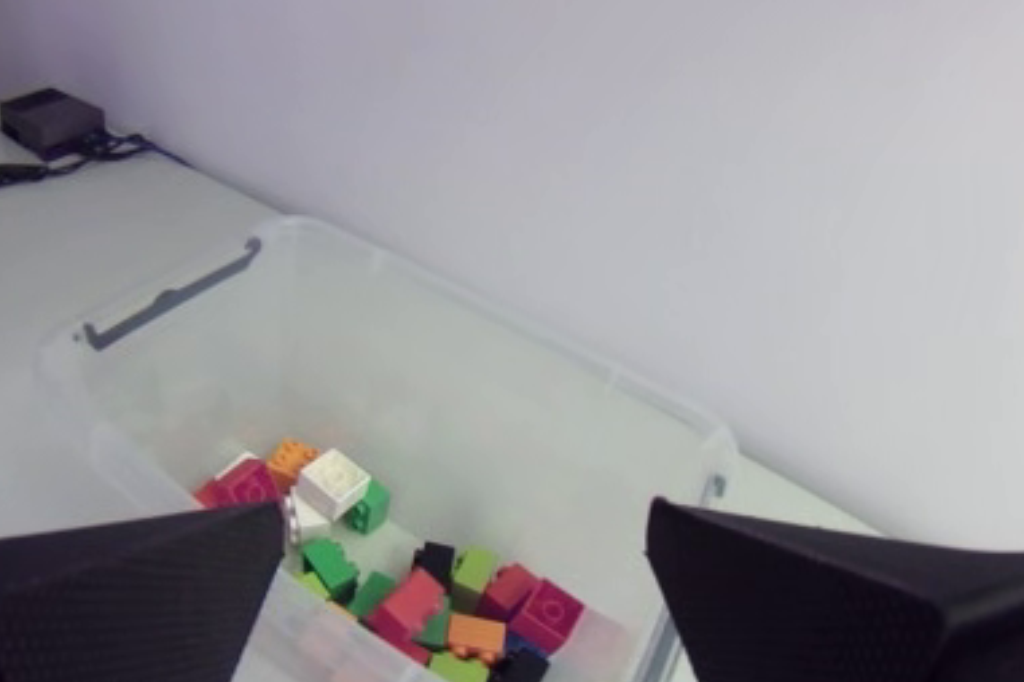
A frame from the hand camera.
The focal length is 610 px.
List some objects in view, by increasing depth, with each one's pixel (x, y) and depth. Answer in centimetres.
red toy block: [415, 600]; 30.6 cm
orange toy block: [468, 635]; 31.4 cm
red toy block: [546, 618]; 31.8 cm
green toy block: [377, 586]; 33.0 cm
green toy block: [323, 559]; 33.5 cm
red toy block: [509, 589]; 34.2 cm
green toy block: [471, 573]; 34.6 cm
white toy block: [307, 524]; 35.1 cm
white toy block: [331, 484]; 35.4 cm
green toy block: [372, 511]; 37.7 cm
orange toy block: [291, 455]; 39.9 cm

